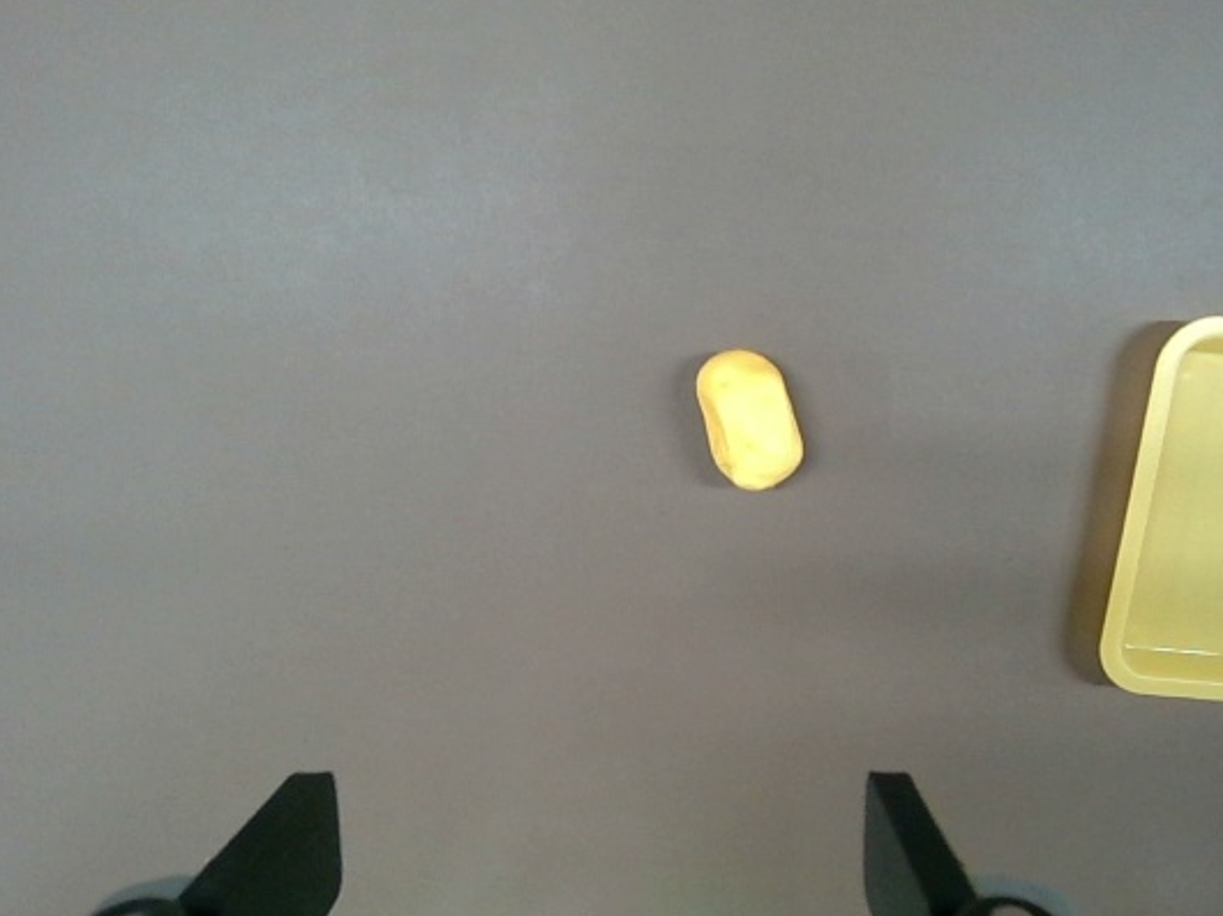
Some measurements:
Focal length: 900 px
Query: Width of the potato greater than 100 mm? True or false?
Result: false
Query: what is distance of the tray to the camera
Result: 605 mm
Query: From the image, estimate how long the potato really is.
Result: 93 mm
